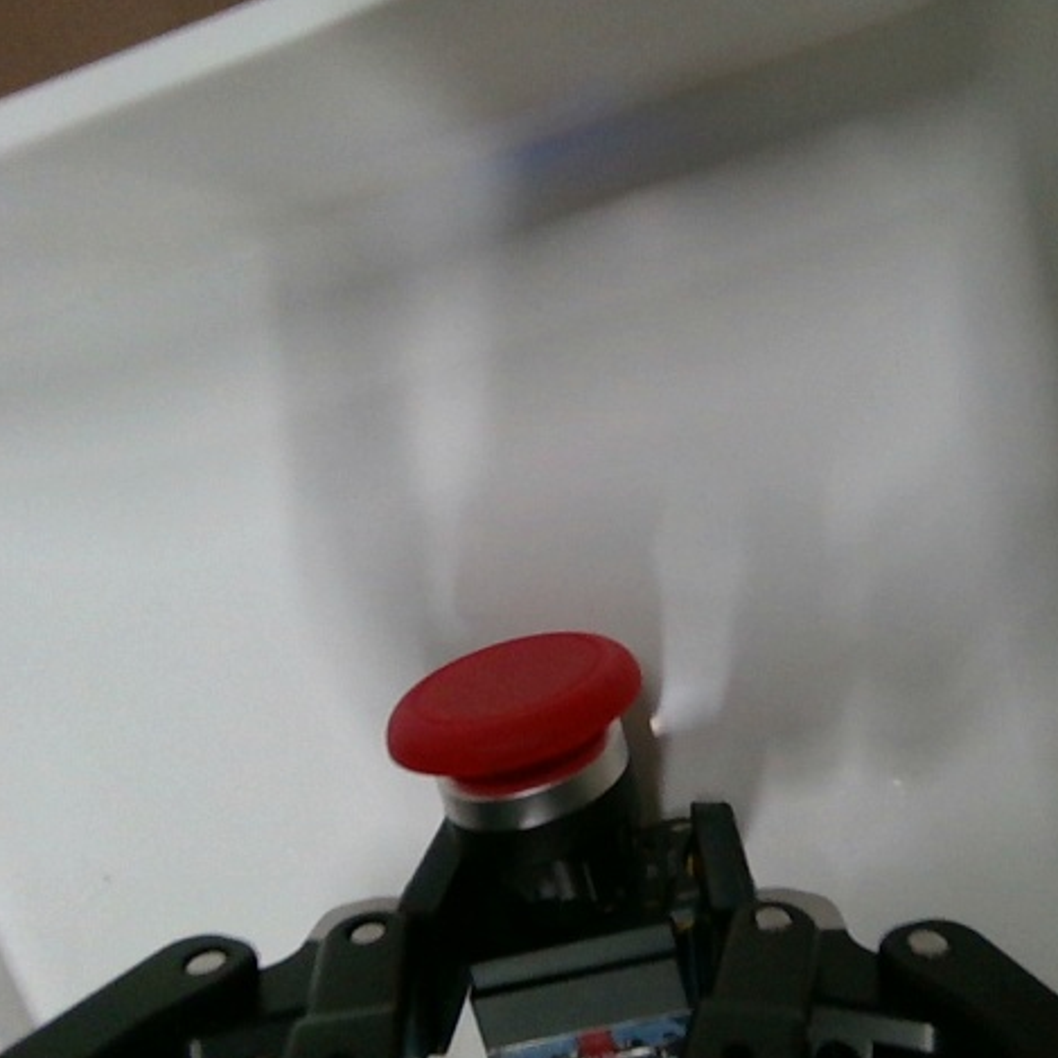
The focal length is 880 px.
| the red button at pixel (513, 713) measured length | 1.5 inches |
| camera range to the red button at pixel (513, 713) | 5.1 inches |
